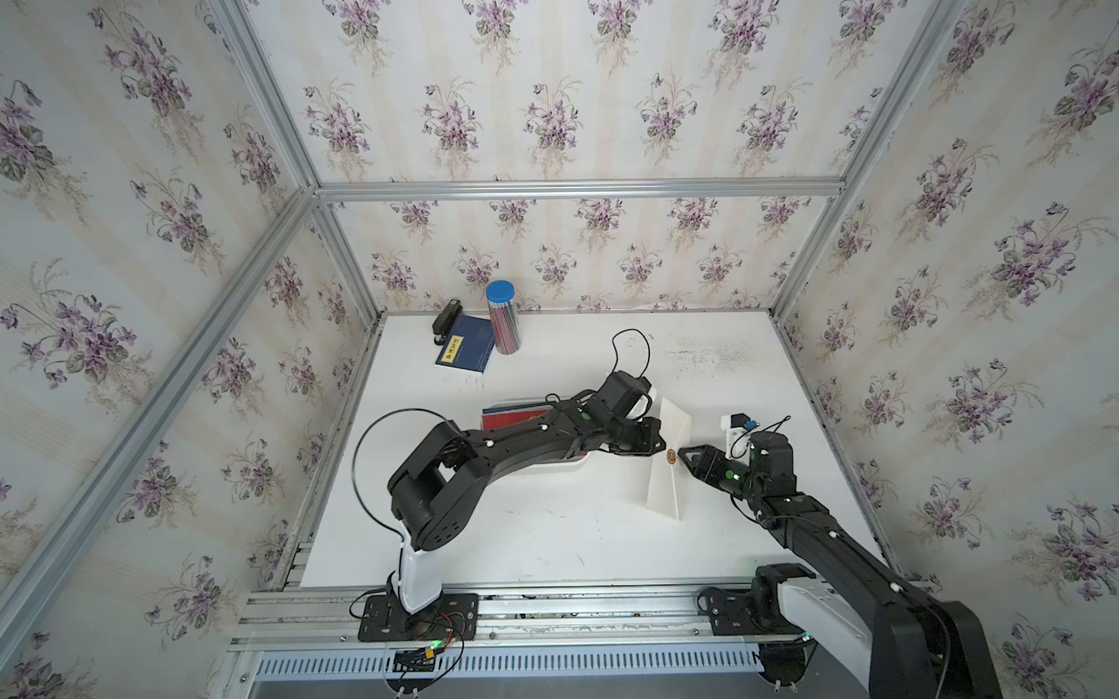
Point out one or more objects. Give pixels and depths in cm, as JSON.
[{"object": "blue-lidded pencil tube", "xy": [501, 296], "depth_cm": 99.7}, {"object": "black stapler", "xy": [443, 322], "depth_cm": 114.6}, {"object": "dark blue book", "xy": [470, 341], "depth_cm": 115.4}]
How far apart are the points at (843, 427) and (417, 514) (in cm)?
100.2
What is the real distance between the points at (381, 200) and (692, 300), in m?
0.878
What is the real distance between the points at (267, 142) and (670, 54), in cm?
79.6
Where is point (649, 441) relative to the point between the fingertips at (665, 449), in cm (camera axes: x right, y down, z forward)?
-5.1, -3.4, -9.1
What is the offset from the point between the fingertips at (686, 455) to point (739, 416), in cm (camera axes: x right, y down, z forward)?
8.1, -9.1, -6.9
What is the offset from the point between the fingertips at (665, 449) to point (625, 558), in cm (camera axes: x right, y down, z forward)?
-8.1, 20.6, -1.5
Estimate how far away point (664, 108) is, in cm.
87.5
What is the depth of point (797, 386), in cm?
108.9
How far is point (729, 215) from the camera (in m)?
1.058
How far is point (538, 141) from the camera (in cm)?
91.8
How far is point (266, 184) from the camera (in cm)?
83.4
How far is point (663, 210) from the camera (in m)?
1.050
